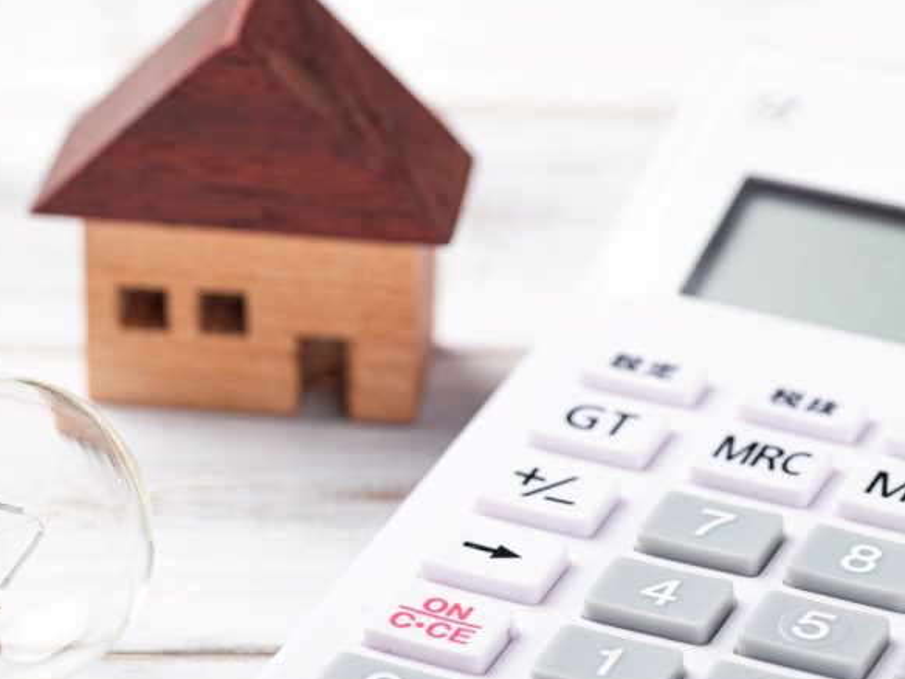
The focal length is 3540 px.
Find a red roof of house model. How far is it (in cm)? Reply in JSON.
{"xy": [262, 129], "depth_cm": 43.5}
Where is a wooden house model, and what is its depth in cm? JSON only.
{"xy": [259, 214], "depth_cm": 44.2}
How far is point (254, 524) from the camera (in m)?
0.441
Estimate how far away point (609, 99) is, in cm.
55.3
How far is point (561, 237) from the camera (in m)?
0.512
